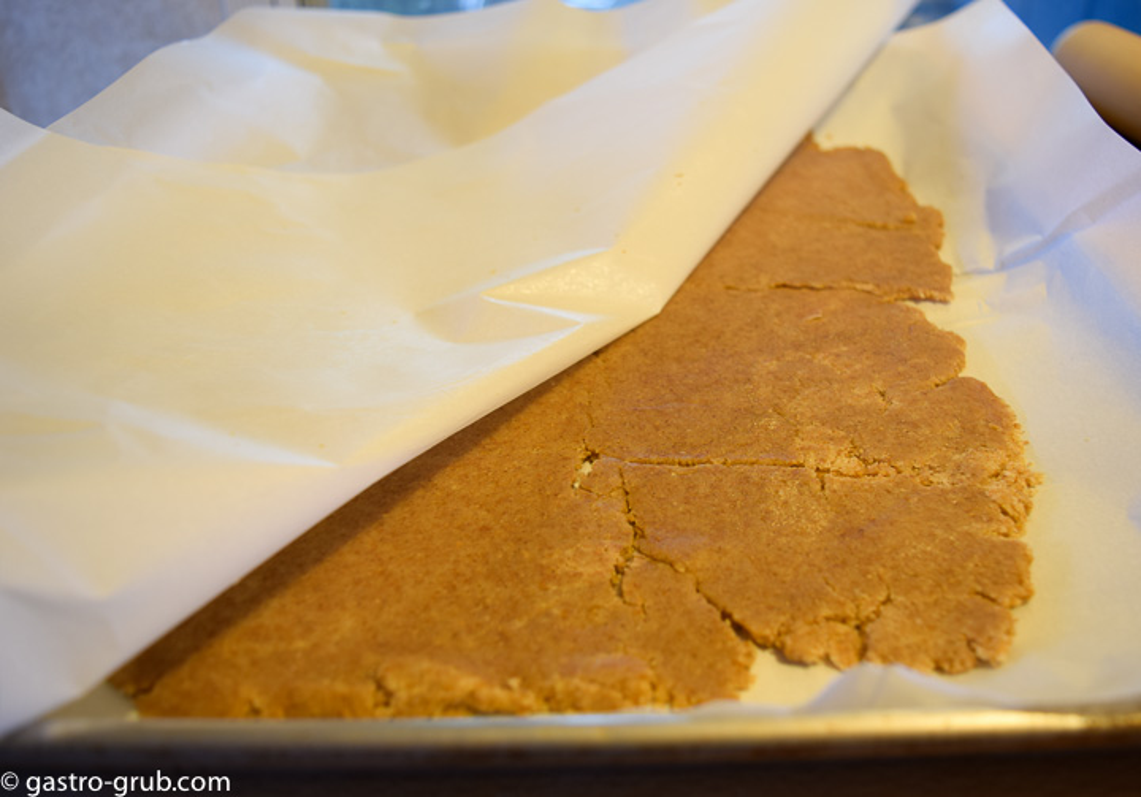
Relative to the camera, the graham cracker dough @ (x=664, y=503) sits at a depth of 39.0 cm.
